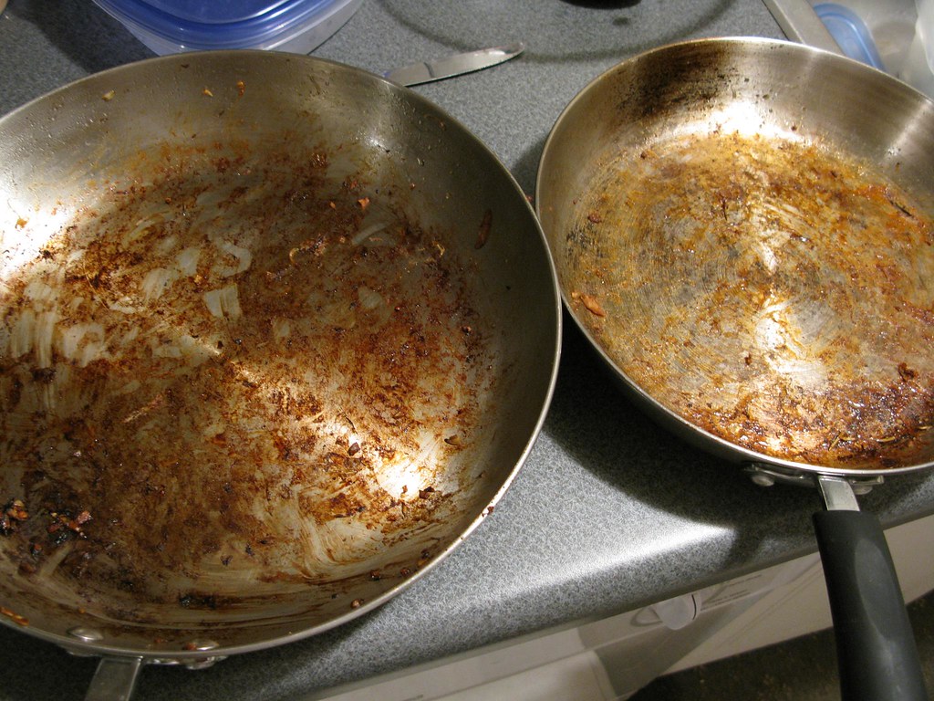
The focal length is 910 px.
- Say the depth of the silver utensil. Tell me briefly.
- About 0.674 m.
